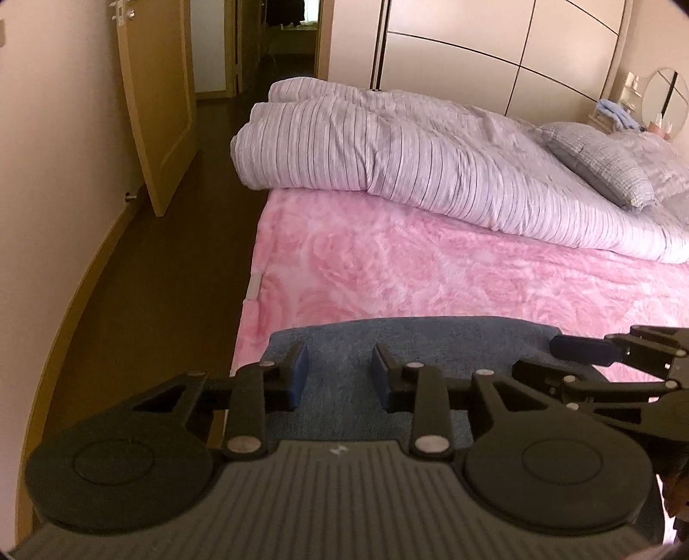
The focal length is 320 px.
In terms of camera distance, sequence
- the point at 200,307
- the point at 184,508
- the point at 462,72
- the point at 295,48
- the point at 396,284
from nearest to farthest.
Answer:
the point at 184,508, the point at 396,284, the point at 200,307, the point at 462,72, the point at 295,48

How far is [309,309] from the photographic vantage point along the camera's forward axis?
1.370ft

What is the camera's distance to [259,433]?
0.065m

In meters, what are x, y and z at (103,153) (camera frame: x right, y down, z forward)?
(-0.997, -0.505, 0.980)

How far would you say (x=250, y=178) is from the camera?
57.0cm

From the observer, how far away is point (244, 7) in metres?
2.252

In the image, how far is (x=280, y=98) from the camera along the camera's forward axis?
71.7 centimetres

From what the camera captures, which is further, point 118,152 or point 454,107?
point 118,152

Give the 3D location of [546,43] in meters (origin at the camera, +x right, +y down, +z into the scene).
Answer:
(1.263, -1.436, 1.279)

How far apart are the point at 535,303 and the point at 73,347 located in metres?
1.383

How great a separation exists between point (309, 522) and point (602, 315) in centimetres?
69.9

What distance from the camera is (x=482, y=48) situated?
4.566ft

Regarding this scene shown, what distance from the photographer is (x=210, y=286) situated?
1108 millimetres

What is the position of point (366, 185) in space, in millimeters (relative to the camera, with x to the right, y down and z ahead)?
(41, -159, 553)

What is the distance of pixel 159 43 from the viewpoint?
975 mm

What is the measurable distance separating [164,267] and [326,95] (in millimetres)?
895

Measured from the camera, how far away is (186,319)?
1.001 m

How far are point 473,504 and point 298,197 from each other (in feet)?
1.858

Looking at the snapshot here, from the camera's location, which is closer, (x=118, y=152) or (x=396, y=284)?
(x=396, y=284)

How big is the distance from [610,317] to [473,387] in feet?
2.153

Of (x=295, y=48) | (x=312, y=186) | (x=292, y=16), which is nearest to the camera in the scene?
(x=312, y=186)

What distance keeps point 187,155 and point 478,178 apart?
1.670 metres

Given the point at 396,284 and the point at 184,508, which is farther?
the point at 396,284
